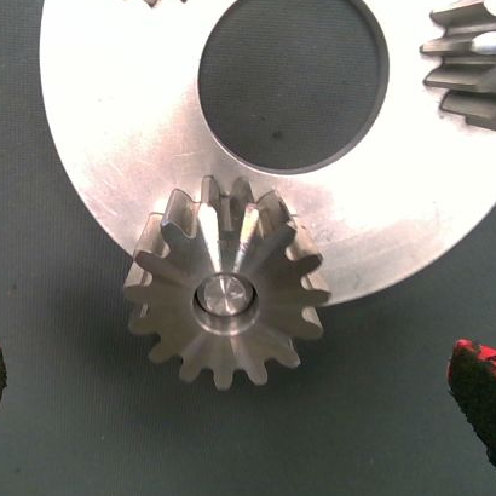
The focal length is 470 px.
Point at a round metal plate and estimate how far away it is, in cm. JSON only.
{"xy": [390, 206], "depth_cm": 13.1}
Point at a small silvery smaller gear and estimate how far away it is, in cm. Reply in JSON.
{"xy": [225, 282], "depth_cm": 11.2}
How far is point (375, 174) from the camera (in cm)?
12.9
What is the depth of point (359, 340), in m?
0.154
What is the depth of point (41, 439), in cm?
17.6
